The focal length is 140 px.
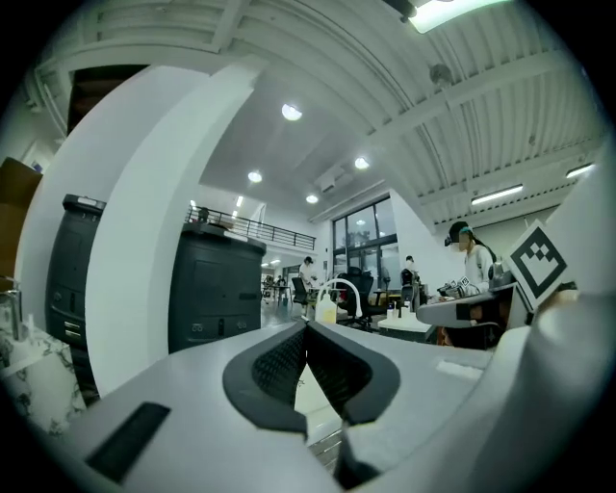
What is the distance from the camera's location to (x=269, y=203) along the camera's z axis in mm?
6237

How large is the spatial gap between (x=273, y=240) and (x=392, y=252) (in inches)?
185.44

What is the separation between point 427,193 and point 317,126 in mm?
3214

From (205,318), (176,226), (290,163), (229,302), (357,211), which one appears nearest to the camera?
(176,226)

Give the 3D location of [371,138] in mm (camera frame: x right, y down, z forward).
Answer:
(801, -1388, 1475)

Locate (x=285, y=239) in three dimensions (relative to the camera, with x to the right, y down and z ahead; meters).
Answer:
(-0.981, -0.440, 6.544)

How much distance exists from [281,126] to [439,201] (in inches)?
173.42

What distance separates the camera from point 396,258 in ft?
14.667

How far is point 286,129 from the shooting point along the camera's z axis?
134.33 inches

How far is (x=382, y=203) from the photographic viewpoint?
17.226ft

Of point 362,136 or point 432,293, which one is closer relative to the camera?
point 362,136

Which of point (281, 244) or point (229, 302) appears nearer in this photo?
point (229, 302)

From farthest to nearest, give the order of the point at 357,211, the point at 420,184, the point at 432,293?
the point at 357,211
the point at 432,293
the point at 420,184

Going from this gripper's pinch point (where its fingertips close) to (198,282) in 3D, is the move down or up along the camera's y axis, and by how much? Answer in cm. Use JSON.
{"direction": "down", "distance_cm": 10.0}

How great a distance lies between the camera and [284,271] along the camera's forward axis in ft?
20.646

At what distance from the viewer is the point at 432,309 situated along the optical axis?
0.140m

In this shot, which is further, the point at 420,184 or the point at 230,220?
the point at 230,220

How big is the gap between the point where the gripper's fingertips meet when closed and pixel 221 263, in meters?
0.701

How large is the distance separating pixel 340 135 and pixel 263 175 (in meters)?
3.135

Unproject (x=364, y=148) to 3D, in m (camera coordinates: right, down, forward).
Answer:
(0.712, -1.248, 1.531)

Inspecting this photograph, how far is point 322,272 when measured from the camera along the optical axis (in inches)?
258.42

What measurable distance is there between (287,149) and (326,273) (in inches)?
201.10

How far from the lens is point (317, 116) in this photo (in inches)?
115.39

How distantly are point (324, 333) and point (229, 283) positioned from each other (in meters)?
0.730

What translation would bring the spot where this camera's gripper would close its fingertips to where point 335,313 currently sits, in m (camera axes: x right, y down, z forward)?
(0.138, 0.279, 0.596)

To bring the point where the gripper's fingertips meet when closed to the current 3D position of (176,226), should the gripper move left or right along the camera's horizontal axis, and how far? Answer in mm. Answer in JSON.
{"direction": "left", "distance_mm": 481}

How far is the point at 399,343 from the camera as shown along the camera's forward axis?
0.064 metres
